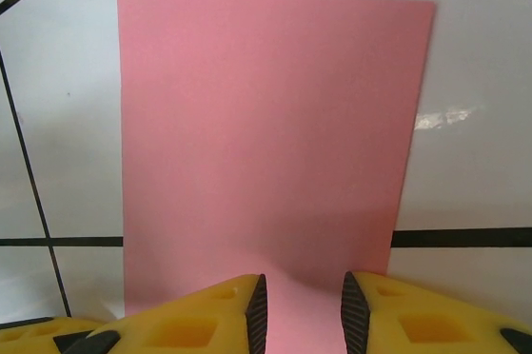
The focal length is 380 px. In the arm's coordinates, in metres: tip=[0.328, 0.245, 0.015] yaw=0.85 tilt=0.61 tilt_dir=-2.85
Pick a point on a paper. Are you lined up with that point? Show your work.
Paper: at (268, 106)
Where the gripper would land, going straight down: (317, 283)
Gap right in the picture ≈ -0.013 m
Gap up in the picture ≈ 0.046 m
Picture right, in the arm's axes = (cos(yaw), sin(yaw)) = (cos(0.85), sin(0.85)) = (0.660, 0.751)
Picture up, in the arm's axes = (-sin(yaw), cos(yaw)) = (-0.751, 0.660)
Move = gap right × picture right + gap up × picture up = -0.013 × (0.660, 0.751) + 0.046 × (-0.751, 0.660) = (-0.043, 0.021) m
Goal = tip + move = (0.328, 0.245) + (-0.043, 0.021) = (0.285, 0.266) m
Distance to move = √((-0.043)² + 0.021²) = 0.048 m
Lined up (within 0.02 m)? 0.048 ≥ 0.02, so no
